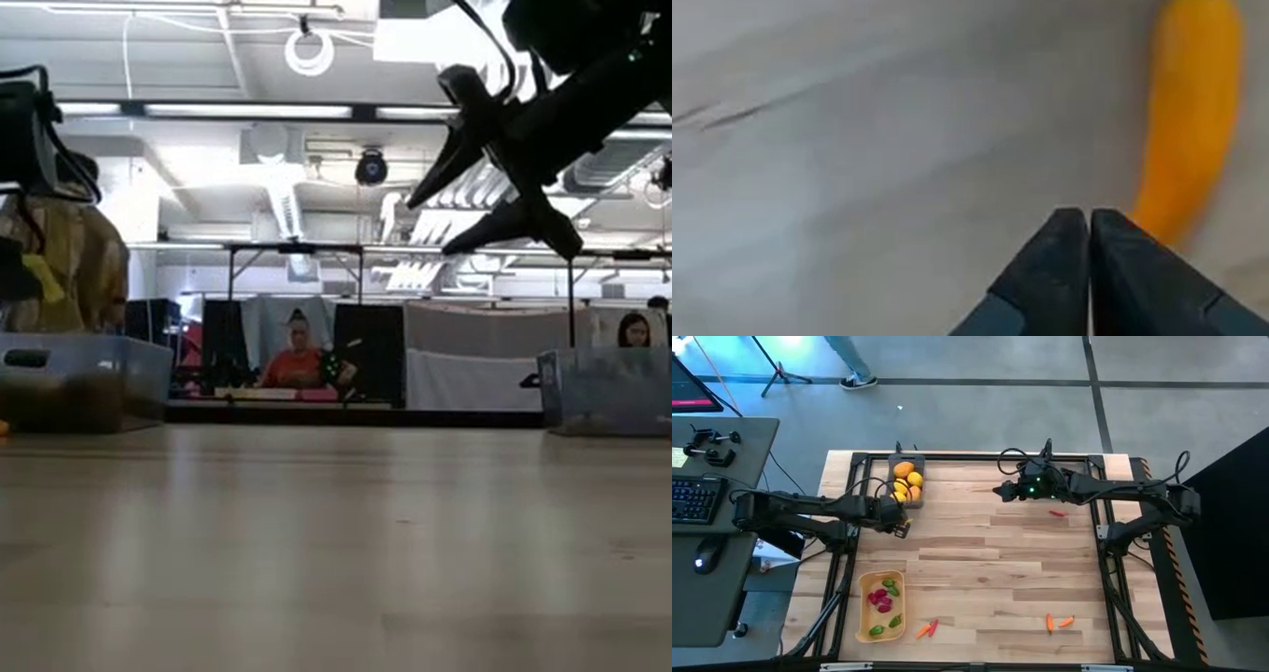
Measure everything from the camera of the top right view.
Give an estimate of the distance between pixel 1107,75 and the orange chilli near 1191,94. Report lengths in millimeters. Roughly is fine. Approx. 19 mm
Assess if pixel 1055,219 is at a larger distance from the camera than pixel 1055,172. No
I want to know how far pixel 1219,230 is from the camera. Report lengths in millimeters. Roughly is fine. Approx. 133 mm
